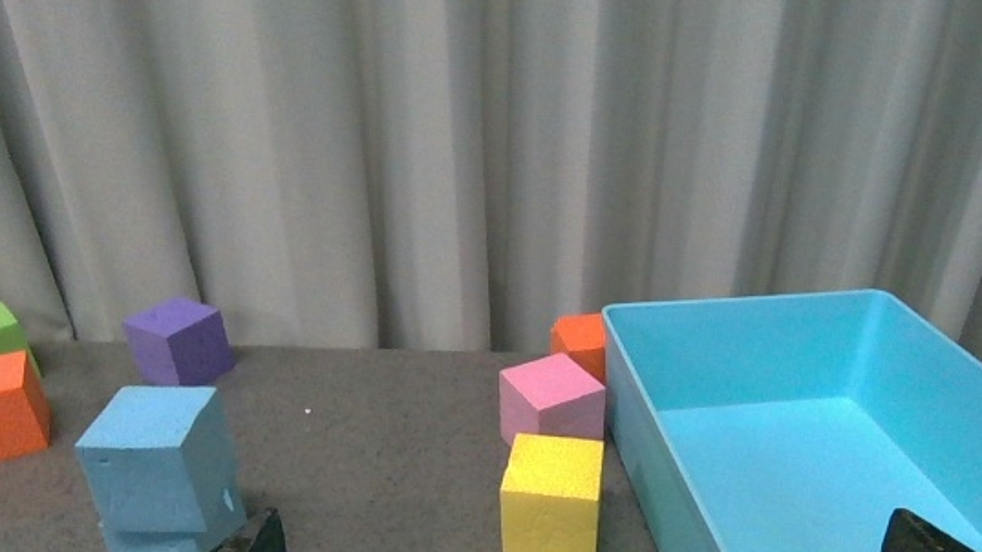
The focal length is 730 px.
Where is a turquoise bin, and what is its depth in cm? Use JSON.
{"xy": [778, 421], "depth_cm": 60.6}
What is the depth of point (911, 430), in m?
0.56
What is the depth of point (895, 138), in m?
0.61
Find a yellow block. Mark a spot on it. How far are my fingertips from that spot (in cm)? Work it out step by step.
Where the fingertips would meet: pixel (566, 529), depth: about 10.0 cm
Yellow block: pixel (551, 488), depth: about 42.9 cm
Ahead = object depth - fingertip depth = 42.9 - 10.0 = 32.9 cm
Right of the fingertips: about 1.7 cm
Down from the fingertips: about 5.0 cm
Straight-line distance = sqrt(ahead^2 + right^2 + down^2) = sqrt(32.9^2 + 1.7^2 + 5.0^2) = 33.3 cm
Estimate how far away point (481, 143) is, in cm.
64.0
